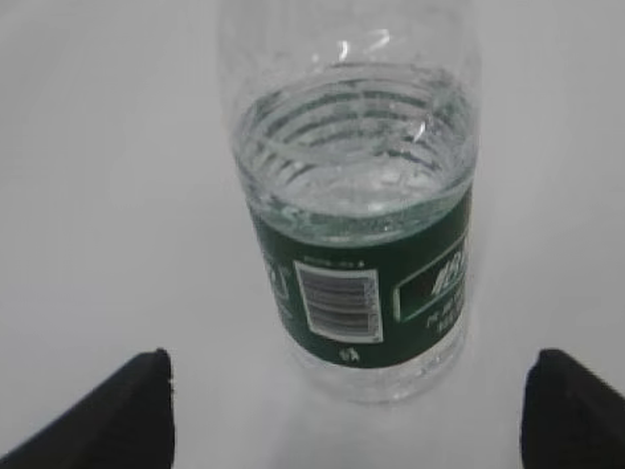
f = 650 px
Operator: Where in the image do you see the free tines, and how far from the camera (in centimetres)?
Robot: no free tines visible
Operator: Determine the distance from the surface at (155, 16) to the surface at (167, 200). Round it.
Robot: 17 cm
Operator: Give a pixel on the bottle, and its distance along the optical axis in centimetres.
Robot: (354, 304), 17 cm
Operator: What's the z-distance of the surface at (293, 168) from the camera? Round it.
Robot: 15 cm
